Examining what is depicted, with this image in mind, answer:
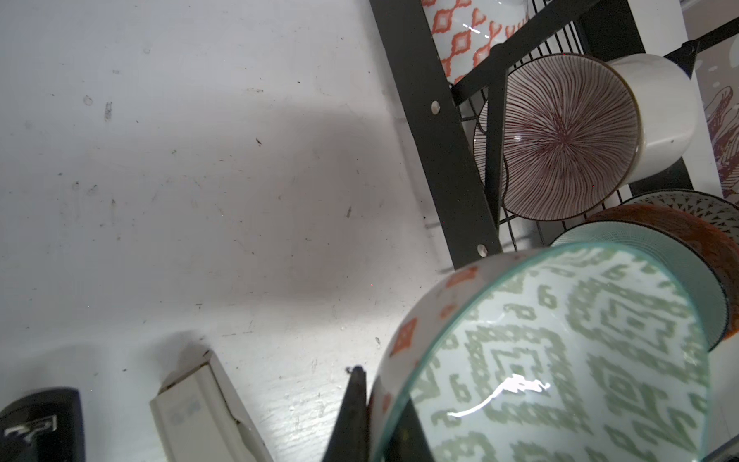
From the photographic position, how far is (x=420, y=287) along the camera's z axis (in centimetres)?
22.9

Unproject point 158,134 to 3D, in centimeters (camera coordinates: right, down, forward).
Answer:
(-13.2, -5.7, 17.5)

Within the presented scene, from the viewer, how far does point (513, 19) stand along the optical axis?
20.1 cm

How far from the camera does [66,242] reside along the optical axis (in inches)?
6.09

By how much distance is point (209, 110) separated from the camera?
0.187 m

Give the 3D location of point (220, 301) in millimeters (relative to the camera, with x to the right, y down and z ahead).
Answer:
(-92, 41, 178)

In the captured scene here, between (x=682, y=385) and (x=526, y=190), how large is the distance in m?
0.169

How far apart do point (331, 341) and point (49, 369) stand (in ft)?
0.479

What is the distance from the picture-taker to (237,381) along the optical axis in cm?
17.7

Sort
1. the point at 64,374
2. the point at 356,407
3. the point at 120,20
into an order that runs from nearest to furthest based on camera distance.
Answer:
1. the point at 356,407
2. the point at 64,374
3. the point at 120,20

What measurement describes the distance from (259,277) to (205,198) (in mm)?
59

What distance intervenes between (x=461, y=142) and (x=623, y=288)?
107mm

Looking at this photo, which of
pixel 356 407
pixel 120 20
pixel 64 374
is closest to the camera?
pixel 356 407

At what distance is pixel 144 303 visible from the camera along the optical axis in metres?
0.164

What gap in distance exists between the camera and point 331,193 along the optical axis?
0.690ft

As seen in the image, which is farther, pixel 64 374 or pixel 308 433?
pixel 308 433

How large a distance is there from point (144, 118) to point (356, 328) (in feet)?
0.617

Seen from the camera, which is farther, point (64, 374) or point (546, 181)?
point (546, 181)

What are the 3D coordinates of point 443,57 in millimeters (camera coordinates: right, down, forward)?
(58, -127, 212)

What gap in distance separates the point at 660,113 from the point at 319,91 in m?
0.254

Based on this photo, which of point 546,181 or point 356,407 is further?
point 546,181

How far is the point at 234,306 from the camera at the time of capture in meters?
0.180

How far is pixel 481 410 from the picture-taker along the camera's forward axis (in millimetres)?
124
